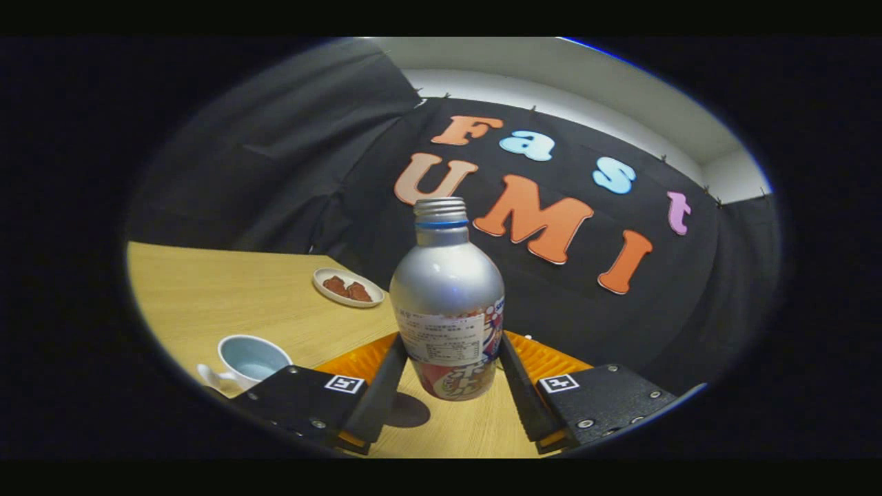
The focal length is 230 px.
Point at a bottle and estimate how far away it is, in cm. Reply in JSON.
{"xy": [445, 288], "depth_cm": 10.1}
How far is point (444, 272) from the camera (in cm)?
10.4
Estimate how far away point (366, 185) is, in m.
0.886
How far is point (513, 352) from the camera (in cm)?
11.3
